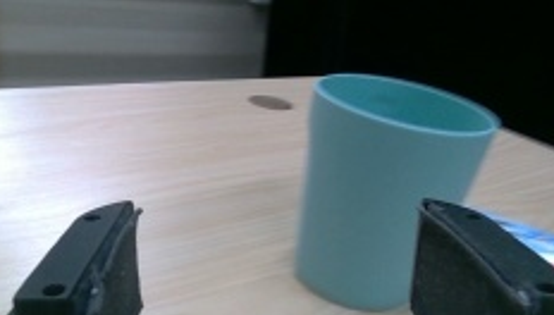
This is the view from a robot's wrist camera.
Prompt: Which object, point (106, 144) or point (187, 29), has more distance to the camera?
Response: point (187, 29)

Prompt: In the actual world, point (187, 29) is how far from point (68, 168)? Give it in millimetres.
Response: 1453

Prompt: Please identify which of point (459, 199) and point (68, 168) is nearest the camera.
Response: point (459, 199)

